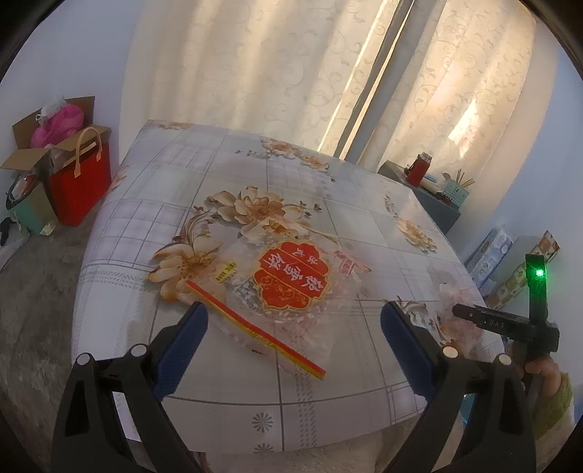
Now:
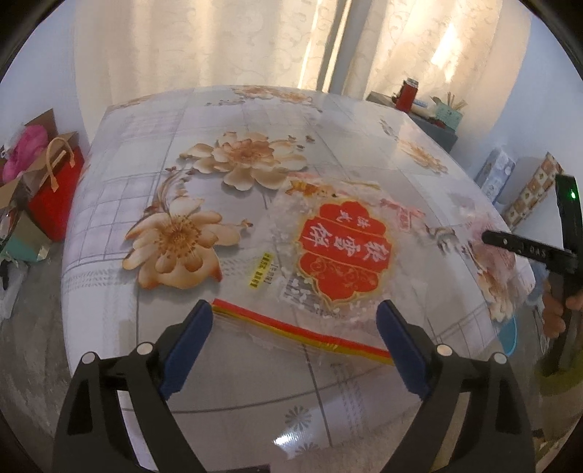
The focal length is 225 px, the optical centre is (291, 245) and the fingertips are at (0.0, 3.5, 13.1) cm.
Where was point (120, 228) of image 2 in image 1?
[150, 246]
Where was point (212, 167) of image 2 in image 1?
[233, 217]
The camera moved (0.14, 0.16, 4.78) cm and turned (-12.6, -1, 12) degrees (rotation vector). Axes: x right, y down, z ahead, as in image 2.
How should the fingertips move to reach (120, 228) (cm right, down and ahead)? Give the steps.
Match in image 1: (150, 246)
Lens distortion: too large to triangulate
Depth ≈ 14.0 cm
Right of the camera ≈ -13.6 cm
Down from the camera ≈ -1.4 cm
From the fingertips = (right, down, depth) − fingertips = (-13.6, -1.4, 14.0) − (0.0, 3.5, 13.1) = (-13.6, -4.9, 0.9) cm
Is that point where the fingertips would close? no
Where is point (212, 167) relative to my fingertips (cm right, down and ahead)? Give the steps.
Match in image 1: (233, 217)
Lens distortion: too large to triangulate
Depth ≈ 20.2 cm
Right of the camera ≈ -7.8 cm
Down from the camera ≈ -7.7 cm
From the fingertips = (right, down, depth) − fingertips = (-7.8, -7.7, 20.2) − (0.0, 3.5, 13.1) = (-7.8, -11.2, 7.1) cm
Is that point where the fingertips would close? no
